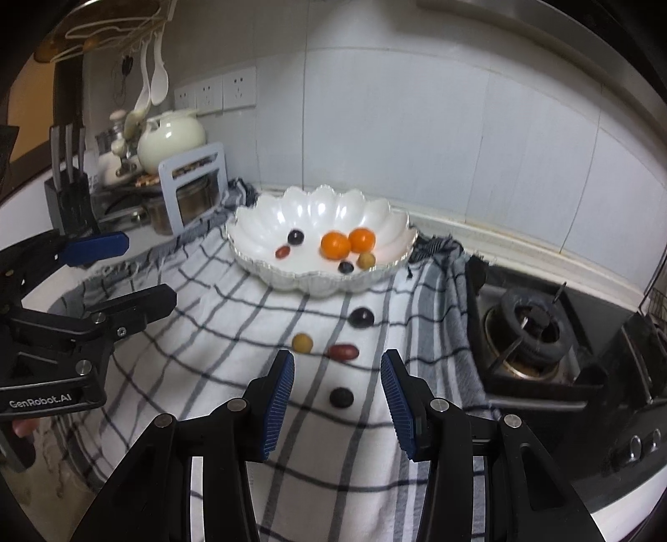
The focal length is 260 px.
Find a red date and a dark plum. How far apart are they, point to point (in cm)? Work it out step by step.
Red date: pixel (343, 351), depth ≈ 26.2 cm
Dark plum: pixel (361, 318), depth ≈ 29.2 cm
Gap in the image plane ≈ 3.8 cm
Depth gap = 29.2 - 26.2 = 3.0 cm
Distance = sqrt(gap in the image plane^2 + depth gap^2) = sqrt(3.8^2 + 3.0^2) = 4.8 cm
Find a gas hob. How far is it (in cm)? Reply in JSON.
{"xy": [530, 329], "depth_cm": 24.8}
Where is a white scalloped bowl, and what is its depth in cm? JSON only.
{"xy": [388, 217], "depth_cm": 43.6}
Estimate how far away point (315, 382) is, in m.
0.244
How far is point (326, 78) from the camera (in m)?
0.358
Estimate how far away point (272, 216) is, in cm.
44.1
